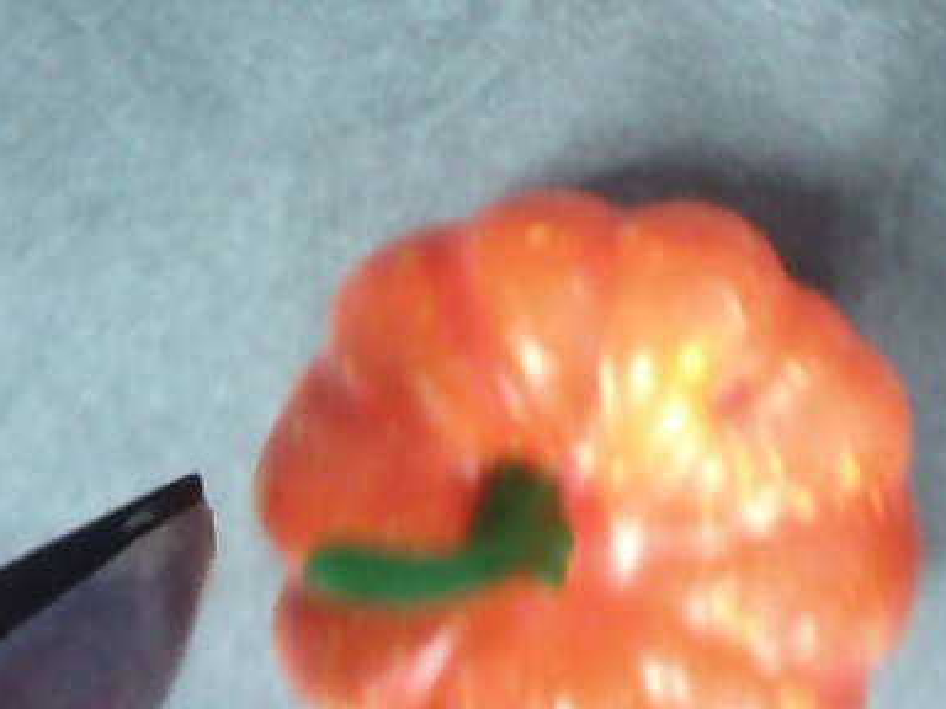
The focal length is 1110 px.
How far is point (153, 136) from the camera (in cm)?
17.8
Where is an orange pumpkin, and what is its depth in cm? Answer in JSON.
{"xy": [580, 486], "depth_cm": 12.3}
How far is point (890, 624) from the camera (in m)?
0.12
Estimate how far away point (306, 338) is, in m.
0.18
